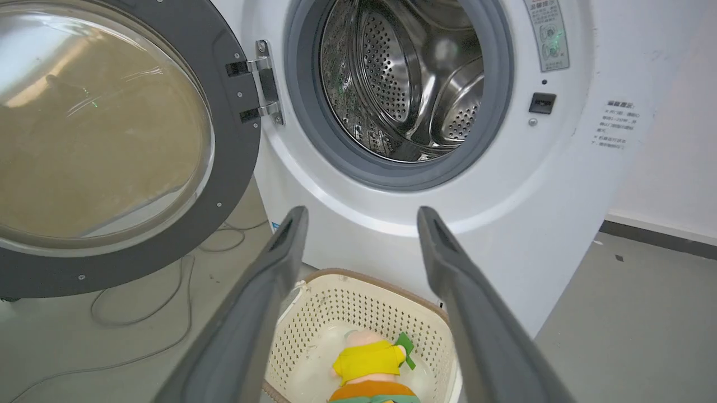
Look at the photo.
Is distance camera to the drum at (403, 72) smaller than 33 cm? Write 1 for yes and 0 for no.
0
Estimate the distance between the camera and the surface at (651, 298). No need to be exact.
62 cm.
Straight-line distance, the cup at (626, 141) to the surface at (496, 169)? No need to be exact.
Not visible.
